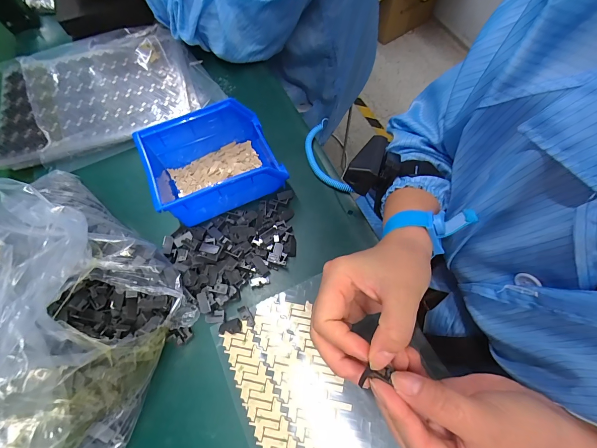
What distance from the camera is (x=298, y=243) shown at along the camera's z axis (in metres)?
0.336

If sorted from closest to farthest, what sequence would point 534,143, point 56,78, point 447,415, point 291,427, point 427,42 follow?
point 447,415
point 534,143
point 291,427
point 56,78
point 427,42

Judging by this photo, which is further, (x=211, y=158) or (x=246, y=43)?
(x=246, y=43)

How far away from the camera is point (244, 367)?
283 mm

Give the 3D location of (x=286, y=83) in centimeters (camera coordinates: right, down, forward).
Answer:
(-2.7, -31.6, 65.1)

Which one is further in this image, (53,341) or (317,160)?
(317,160)

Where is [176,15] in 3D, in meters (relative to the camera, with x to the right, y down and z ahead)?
(-0.168, -0.289, 0.401)

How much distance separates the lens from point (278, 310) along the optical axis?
12.08 inches

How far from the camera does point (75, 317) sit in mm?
264

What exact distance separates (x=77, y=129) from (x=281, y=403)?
424 millimetres

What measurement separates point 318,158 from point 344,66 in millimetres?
390

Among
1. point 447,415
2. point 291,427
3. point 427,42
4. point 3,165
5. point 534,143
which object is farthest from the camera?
point 427,42

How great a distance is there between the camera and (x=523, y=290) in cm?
22.0

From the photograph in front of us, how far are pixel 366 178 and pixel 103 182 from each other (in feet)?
1.067

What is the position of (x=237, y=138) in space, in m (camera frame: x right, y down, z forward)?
(-0.080, -0.113, 0.384)

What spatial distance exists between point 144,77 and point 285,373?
0.441m

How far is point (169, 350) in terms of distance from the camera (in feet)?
0.959

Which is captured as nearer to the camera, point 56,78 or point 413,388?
point 413,388

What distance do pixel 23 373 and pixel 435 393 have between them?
257 mm

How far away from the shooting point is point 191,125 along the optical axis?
33.2 cm

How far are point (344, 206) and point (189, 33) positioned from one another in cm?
32.9

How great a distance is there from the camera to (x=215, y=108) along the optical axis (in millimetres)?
332

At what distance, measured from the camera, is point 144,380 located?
0.257 metres
